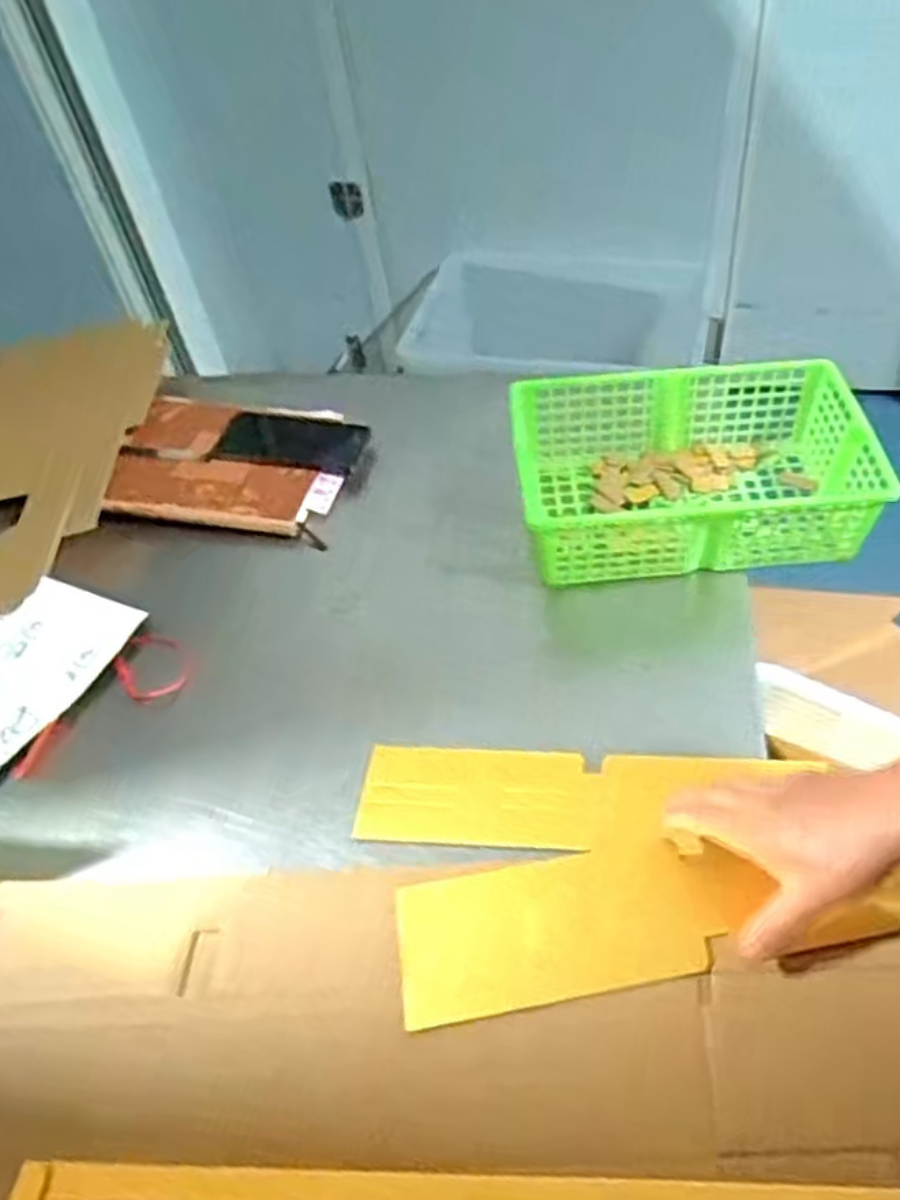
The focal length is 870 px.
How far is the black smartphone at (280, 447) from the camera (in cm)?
96.4
